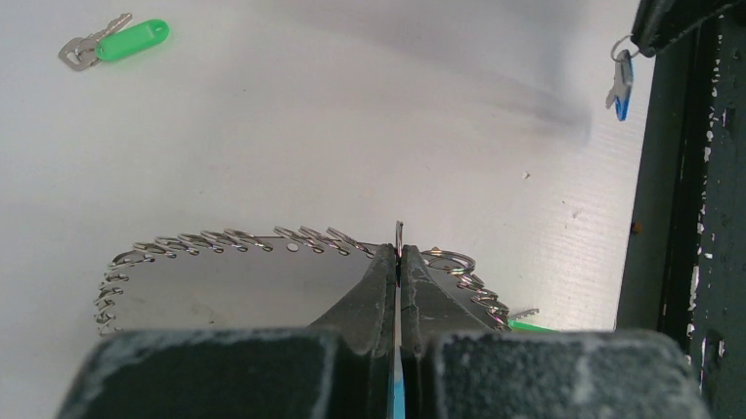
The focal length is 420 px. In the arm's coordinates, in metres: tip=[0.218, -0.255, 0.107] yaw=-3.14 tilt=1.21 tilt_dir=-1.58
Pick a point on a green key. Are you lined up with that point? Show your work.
Green key: at (120, 45)
Going straight down, the gripper lands at: (397, 289)
Error right in the picture ~ -0.183 m
Error up in the picture ~ 0.158 m
Picture right, in the arm's axes = (cos(yaw), sin(yaw)) = (cos(-3.14), sin(-3.14)) = (-1.000, -0.002)
Picture up, in the arm's axes = (-sin(yaw), cos(yaw)) = (0.002, -1.000)
Move = error right * picture right + error up * picture up = -0.183 * (-1.000, -0.002) + 0.158 * (0.002, -1.000) = (0.183, -0.158) m
Target = tip + move = (0.218, -0.255) + (0.183, -0.158) = (0.401, -0.413) m
Distance to move = sqrt(0.183**2 + (-0.158)**2) = 0.242 m
Lined up (within 0.02 m)? 0.242 >= 0.02, so no
